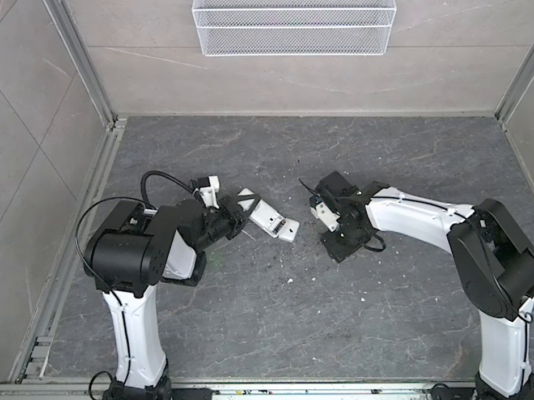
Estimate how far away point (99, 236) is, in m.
0.562
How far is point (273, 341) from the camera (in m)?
0.833
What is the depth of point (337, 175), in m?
0.806
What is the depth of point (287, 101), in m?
1.228
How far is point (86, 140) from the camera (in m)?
1.175
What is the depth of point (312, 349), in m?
0.822
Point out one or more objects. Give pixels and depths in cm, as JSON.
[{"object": "white remote control", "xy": [265, 215], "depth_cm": 94.1}, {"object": "white wire mesh basket", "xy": [229, 22], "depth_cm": 90.0}]
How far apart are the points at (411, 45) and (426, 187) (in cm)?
37.3
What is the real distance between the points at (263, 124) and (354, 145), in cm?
27.0
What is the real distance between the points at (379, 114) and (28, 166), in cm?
92.4
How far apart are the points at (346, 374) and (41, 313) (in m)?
0.674
